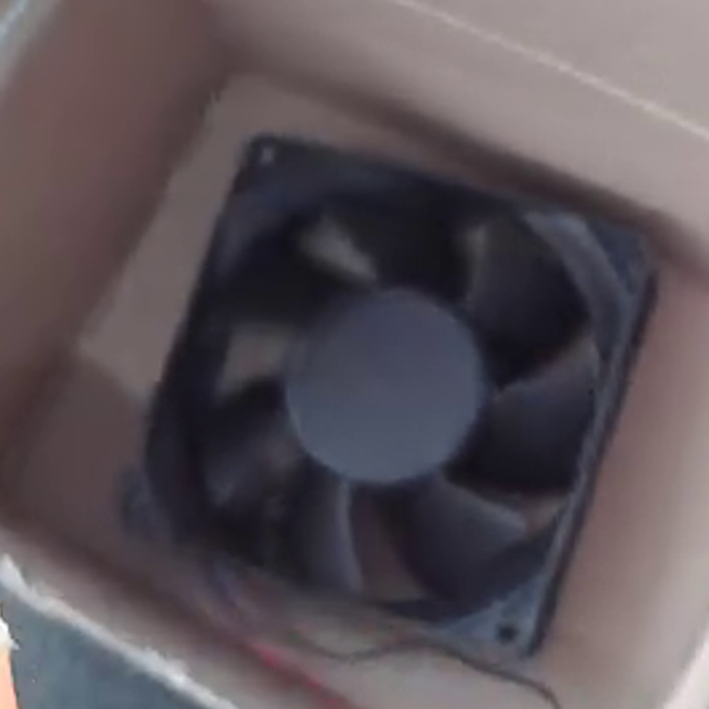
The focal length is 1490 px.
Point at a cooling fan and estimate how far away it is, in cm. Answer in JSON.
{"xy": [388, 388], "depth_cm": 30.0}
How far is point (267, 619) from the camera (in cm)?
32.9
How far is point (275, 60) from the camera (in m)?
0.330
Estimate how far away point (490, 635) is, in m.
0.291
